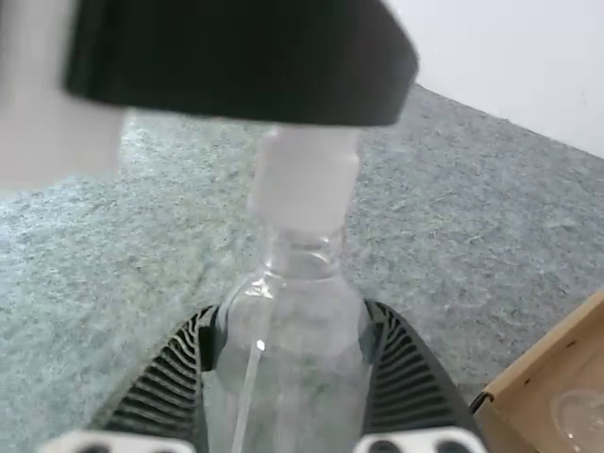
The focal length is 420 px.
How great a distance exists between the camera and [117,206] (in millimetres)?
305

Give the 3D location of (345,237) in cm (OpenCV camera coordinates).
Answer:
(2.4, 0.7, 29.1)

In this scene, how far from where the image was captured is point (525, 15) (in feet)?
1.42

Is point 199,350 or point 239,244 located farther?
point 239,244

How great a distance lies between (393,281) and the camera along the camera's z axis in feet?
0.88

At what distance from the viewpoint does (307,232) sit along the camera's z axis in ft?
0.34

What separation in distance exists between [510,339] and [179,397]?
0.684ft

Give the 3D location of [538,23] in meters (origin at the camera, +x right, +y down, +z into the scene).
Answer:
(0.229, -0.205, 0.428)

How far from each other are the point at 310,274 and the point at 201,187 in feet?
0.74

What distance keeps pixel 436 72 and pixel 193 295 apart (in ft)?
1.34

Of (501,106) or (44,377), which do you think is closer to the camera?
(44,377)

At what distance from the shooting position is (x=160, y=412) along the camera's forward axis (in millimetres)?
84

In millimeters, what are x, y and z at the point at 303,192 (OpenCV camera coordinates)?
(-2, -8, 100)

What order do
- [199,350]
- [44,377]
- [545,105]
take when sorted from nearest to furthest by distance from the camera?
[199,350], [44,377], [545,105]

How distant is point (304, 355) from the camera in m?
0.11

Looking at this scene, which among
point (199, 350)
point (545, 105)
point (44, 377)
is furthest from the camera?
point (545, 105)

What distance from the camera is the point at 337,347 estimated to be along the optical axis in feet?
0.37

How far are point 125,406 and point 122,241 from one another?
0.22m

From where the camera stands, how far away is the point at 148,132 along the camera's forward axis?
1.177 feet

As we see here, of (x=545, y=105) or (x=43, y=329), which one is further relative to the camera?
(x=545, y=105)

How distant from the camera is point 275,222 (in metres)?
0.10

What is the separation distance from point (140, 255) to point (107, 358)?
69 millimetres
